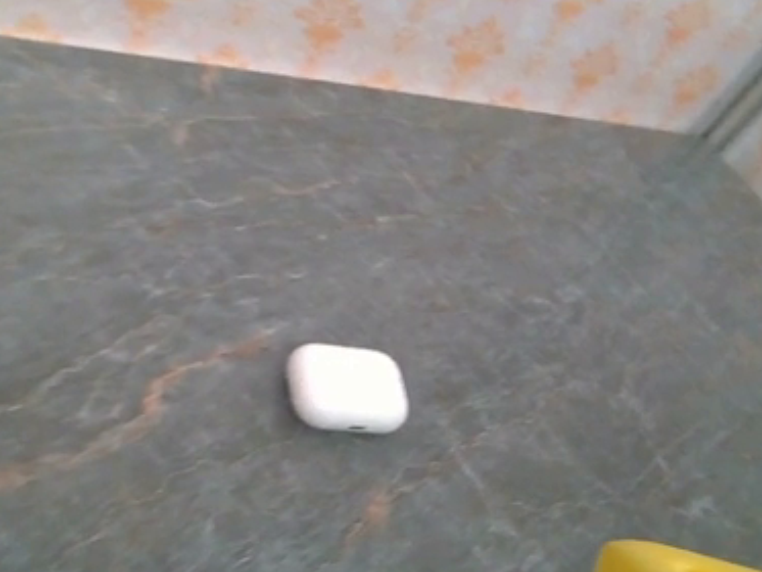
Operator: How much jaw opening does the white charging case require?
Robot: 4.0 centimetres
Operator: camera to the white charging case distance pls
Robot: 38.1 centimetres
